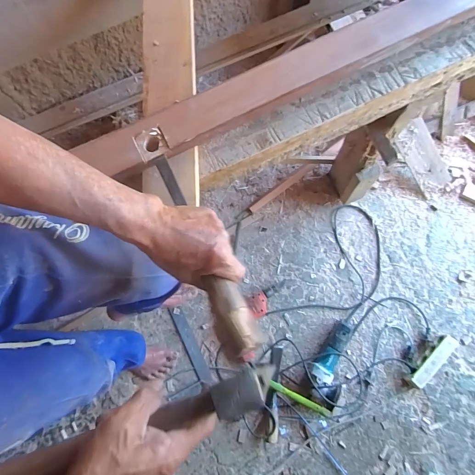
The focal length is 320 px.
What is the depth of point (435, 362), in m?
0.992
